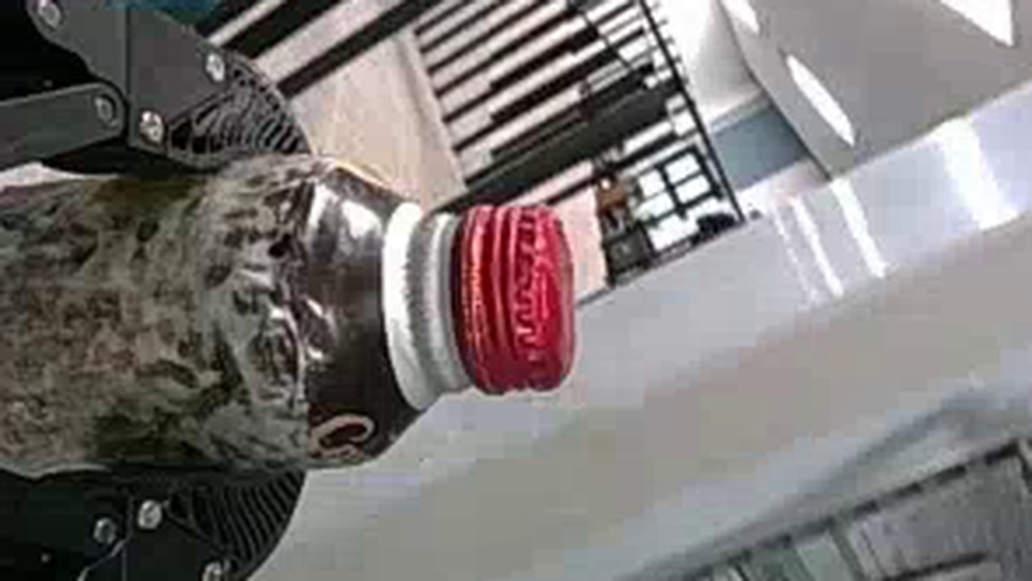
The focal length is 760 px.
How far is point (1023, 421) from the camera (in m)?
0.220
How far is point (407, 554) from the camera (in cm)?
22.3
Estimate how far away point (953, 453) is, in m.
0.225
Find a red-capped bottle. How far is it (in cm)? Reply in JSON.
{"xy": [229, 320], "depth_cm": 12.3}
